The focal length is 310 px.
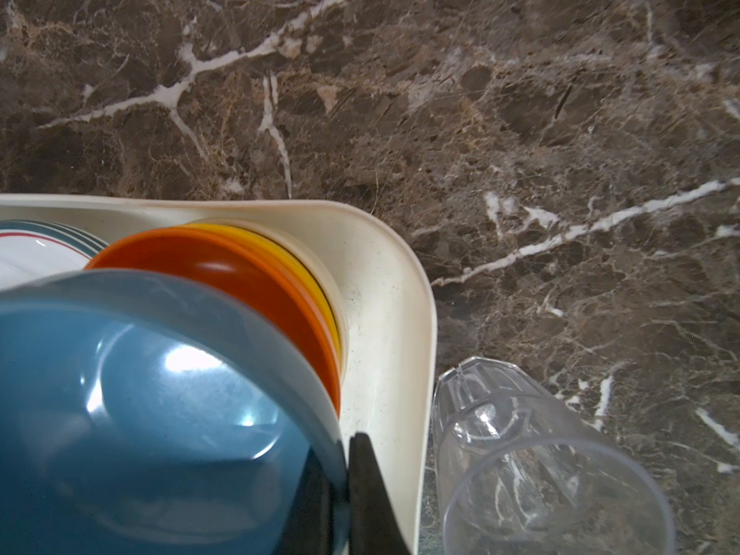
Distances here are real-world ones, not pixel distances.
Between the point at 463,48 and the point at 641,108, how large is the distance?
0.332 ft

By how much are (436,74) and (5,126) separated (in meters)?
0.293

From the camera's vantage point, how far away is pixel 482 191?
0.633ft

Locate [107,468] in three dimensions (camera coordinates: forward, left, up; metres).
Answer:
(0.106, 0.097, -0.066)

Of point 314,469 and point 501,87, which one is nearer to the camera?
point 314,469

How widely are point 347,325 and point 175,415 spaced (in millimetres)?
112

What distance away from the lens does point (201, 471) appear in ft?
0.376

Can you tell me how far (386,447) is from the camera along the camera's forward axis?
0.718 feet

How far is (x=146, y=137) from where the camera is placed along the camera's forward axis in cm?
19.2

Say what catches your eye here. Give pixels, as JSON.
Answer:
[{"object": "clear cup", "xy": [546, 457]}]

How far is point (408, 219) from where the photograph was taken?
0.647 feet

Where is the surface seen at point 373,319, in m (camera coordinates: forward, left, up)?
(0.205, -0.001, -0.026)

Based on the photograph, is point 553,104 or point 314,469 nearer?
point 314,469

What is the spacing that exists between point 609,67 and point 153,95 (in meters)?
0.270

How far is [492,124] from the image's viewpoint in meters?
0.187

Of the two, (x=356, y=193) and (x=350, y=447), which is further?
(x=356, y=193)

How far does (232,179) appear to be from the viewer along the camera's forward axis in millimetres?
196

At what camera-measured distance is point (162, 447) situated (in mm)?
112
